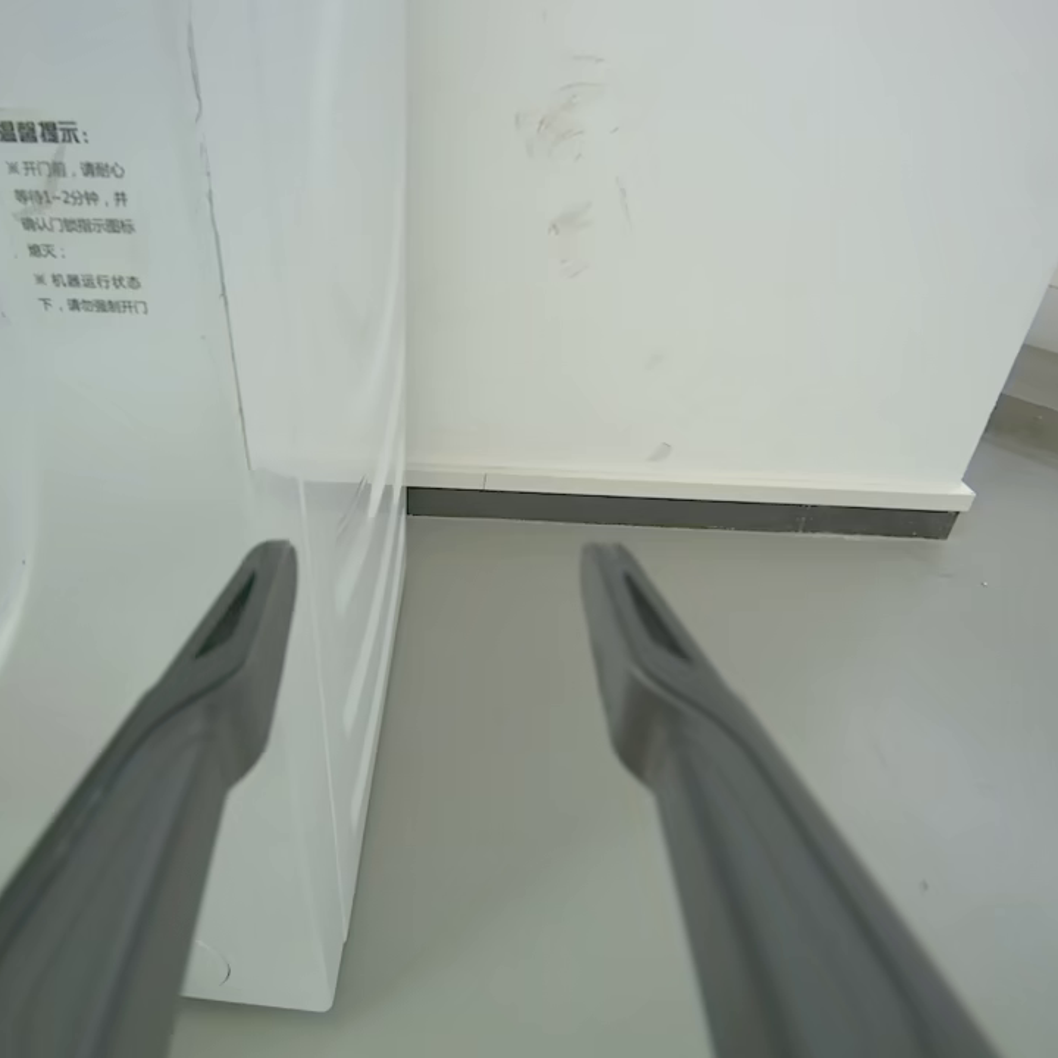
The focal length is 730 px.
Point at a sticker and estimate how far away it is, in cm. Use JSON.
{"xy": [60, 178], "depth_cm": 17.6}
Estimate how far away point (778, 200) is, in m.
0.714
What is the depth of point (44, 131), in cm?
17.0
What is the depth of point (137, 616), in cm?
26.0
